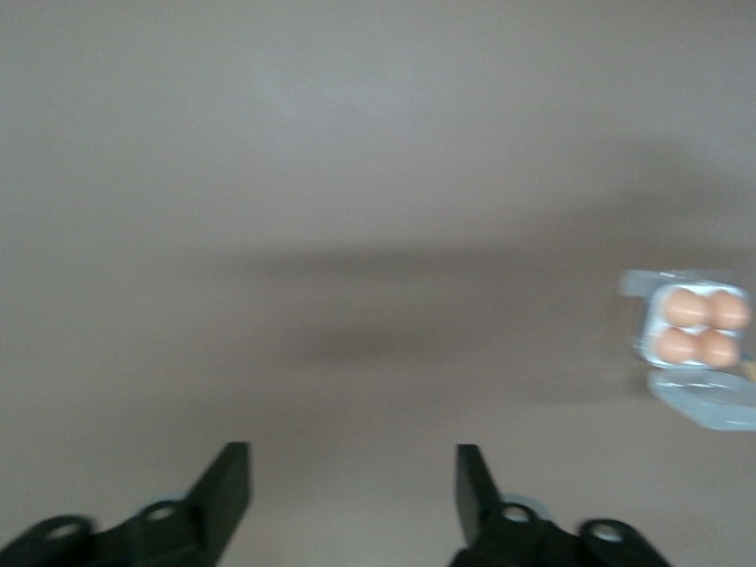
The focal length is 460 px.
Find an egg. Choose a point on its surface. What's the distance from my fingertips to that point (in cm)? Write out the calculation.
Where the fingertips would meet: pixel (352, 461), depth ~ 16.4 cm
Egg: pixel (686, 307), depth ~ 50.4 cm
Ahead = object depth - fingertip depth = 50.4 - 16.4 = 34.0 cm
Right of the fingertips ~ 34.9 cm
Down from the fingertips ~ -4.1 cm
Straight-line distance = sqrt(ahead**2 + right**2 + down**2) = sqrt(34.0**2 + 34.9**2 + (-4.1)**2) = 48.9 cm
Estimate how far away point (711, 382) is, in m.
0.535
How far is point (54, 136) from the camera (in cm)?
44.0
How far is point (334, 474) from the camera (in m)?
0.566
